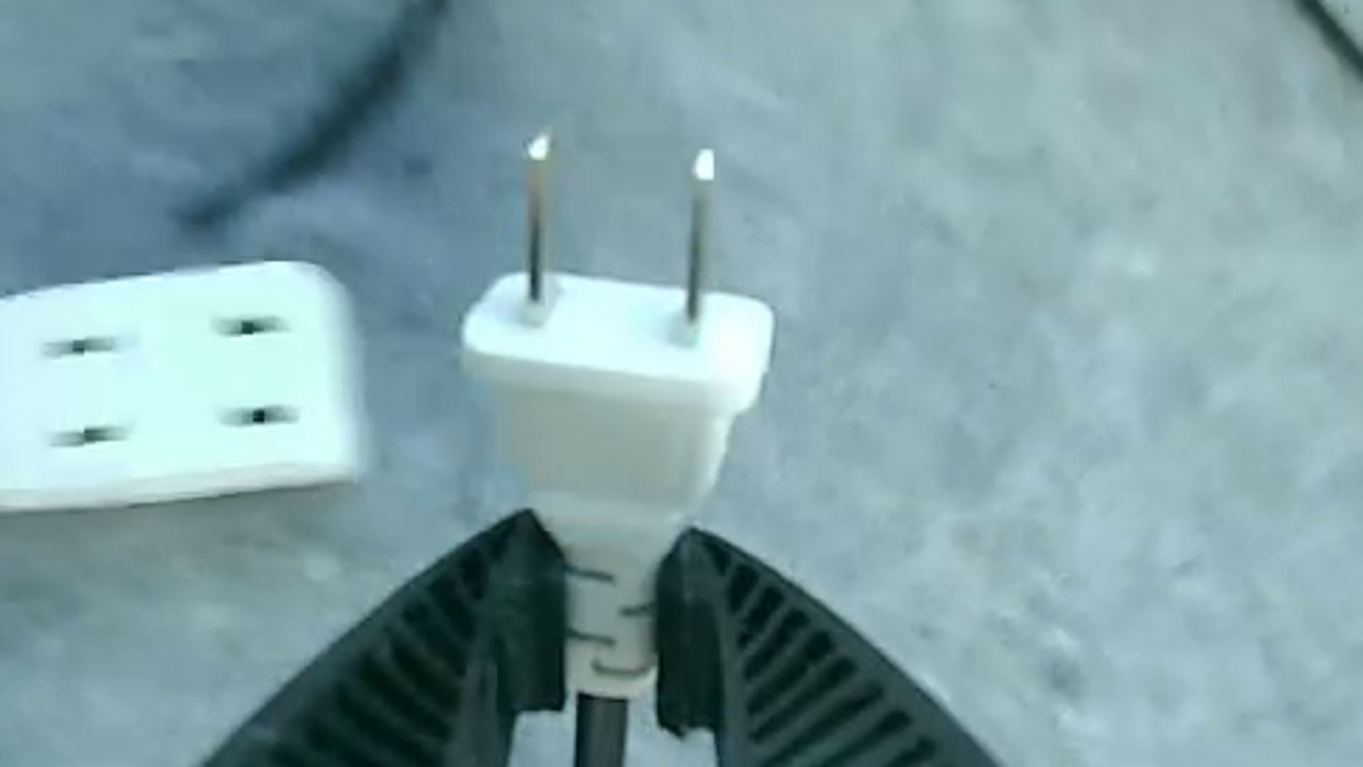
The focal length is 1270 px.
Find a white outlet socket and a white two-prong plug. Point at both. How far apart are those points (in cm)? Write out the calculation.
White outlet socket: at (150, 383), depth ≈ 18.3 cm
White two-prong plug: at (614, 377), depth ≈ 11.5 cm
Gap across the image ≈ 6.9 cm
Depth gap = 18.3 − 11.5 = 6.8 cm
Distance = √(gap across the image² + depth gap²) = √(6.9² + 6.8²) = 9.7 cm
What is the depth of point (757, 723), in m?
0.103
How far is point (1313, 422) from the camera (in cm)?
22.6
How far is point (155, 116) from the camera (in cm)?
20.5
